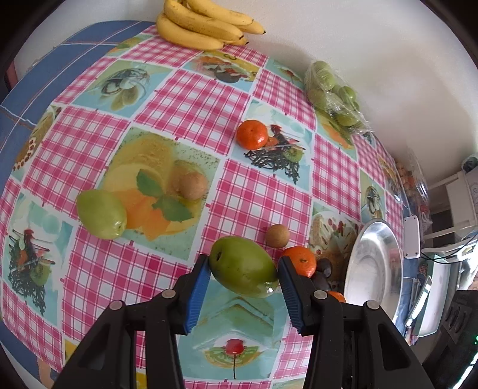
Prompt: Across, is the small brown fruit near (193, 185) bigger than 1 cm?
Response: Yes.

